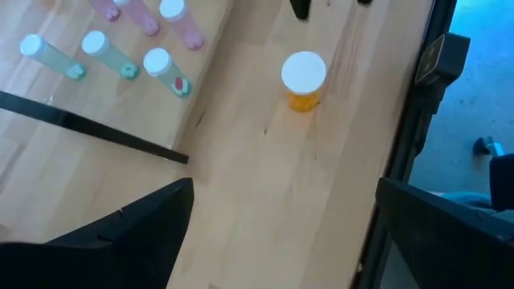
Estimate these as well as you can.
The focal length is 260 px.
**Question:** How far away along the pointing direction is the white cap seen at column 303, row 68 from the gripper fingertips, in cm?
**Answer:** 18.1

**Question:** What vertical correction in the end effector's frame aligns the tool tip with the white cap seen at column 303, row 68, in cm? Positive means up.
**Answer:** 4.0

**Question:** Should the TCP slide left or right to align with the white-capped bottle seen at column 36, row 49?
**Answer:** left

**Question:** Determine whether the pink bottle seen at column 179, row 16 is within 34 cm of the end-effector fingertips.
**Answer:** yes

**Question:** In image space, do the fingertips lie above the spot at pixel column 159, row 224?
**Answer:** yes

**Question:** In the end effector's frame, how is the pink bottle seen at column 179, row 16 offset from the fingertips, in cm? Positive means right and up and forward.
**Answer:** (-9.2, 9.0, 19.5)

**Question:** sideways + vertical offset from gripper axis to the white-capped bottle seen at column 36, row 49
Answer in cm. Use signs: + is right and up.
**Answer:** (-24.9, 5.9)

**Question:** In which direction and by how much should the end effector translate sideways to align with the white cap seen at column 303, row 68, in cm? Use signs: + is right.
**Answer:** 3.5

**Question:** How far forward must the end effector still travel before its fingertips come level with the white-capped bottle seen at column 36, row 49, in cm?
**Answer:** 19.7

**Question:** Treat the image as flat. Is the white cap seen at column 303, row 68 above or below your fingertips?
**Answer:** above

